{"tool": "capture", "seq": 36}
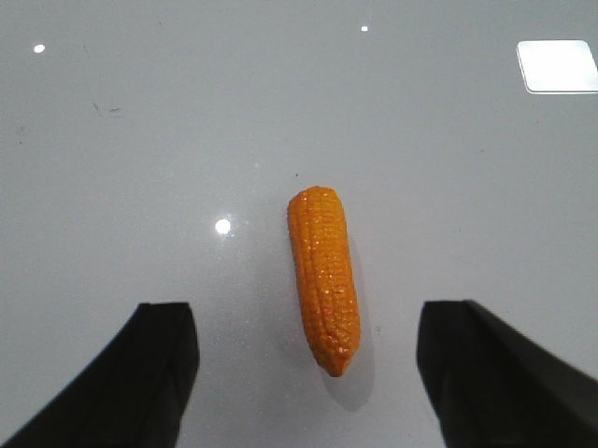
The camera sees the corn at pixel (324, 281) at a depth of 30.1 cm.
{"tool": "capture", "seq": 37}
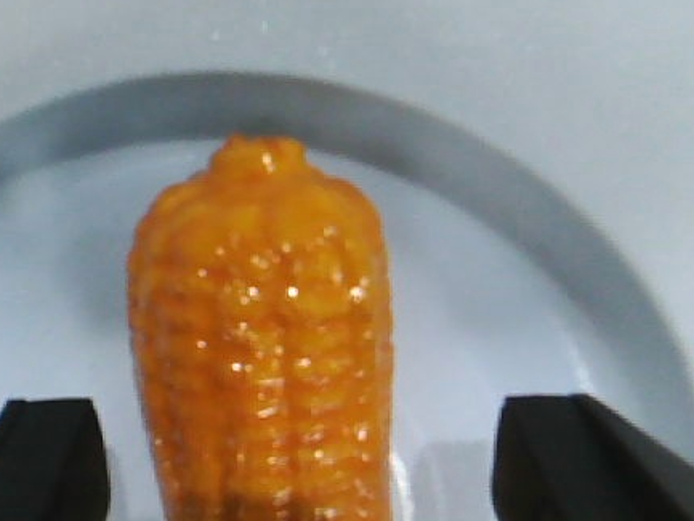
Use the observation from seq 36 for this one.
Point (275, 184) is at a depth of 39.9 cm.
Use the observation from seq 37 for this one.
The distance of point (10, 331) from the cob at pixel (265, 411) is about 6.5 cm.
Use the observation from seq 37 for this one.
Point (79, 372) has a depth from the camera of 15.3 cm.
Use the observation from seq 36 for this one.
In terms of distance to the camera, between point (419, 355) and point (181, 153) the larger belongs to point (181, 153).
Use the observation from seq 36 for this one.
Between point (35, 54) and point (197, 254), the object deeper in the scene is point (35, 54).
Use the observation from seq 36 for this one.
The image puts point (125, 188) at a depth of 40.7 cm.
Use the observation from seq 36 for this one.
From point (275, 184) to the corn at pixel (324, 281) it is 12.6 cm.
